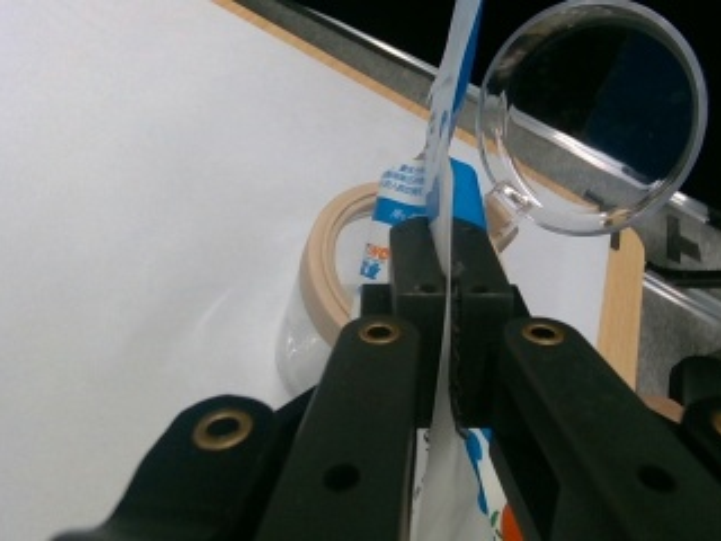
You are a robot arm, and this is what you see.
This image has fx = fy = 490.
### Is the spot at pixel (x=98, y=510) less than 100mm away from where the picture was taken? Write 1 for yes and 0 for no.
0

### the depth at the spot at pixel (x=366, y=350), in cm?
Approx. 7.4cm

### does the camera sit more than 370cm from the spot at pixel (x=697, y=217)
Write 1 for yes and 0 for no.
0

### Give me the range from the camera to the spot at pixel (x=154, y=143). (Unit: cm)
Approx. 29.1cm

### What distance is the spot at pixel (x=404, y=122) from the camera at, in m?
Approx. 0.361m

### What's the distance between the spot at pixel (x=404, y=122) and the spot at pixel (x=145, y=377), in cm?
Approx. 24.5cm

